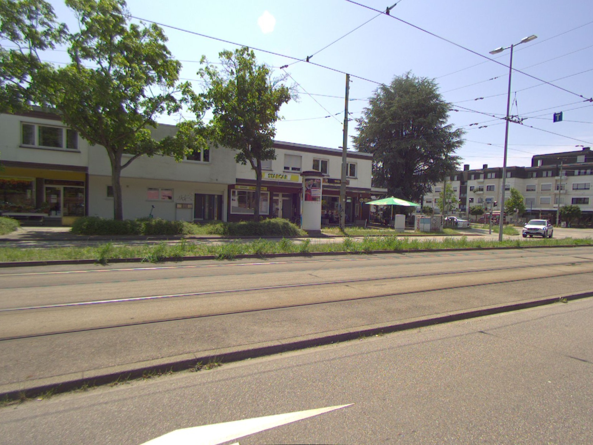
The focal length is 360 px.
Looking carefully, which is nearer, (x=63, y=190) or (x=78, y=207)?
(x=78, y=207)

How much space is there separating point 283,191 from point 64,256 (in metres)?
26.1

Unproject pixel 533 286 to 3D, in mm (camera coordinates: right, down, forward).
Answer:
(5345, 1377, 8073)

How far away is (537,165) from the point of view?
77956mm

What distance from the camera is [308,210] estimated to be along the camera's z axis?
81.0 ft

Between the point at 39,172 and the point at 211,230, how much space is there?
1336cm

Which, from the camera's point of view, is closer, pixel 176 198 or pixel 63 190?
pixel 176 198

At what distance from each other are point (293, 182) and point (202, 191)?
7.69m

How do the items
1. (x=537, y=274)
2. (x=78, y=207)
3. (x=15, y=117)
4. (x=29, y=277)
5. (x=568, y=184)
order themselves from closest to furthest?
(x=29, y=277), (x=537, y=274), (x=15, y=117), (x=78, y=207), (x=568, y=184)

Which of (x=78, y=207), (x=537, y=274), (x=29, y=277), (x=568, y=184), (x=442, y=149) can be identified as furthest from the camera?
(x=568, y=184)

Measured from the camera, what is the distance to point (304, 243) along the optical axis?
517 inches

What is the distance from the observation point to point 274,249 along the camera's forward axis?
11.9 meters

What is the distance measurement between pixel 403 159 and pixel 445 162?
5151 mm

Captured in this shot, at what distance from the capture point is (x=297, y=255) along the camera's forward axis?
38.3 ft

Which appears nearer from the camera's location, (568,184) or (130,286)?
(130,286)

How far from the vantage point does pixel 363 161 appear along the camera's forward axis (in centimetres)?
3545

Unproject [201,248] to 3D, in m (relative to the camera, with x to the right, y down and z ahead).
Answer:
(-2.89, 0.77, 11.22)

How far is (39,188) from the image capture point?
2487cm

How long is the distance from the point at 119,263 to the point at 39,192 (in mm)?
20451

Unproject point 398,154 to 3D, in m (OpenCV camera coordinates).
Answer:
(12.36, -7.87, 43.86)

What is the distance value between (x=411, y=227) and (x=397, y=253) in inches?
824

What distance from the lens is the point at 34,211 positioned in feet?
68.9

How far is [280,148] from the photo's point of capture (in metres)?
31.0
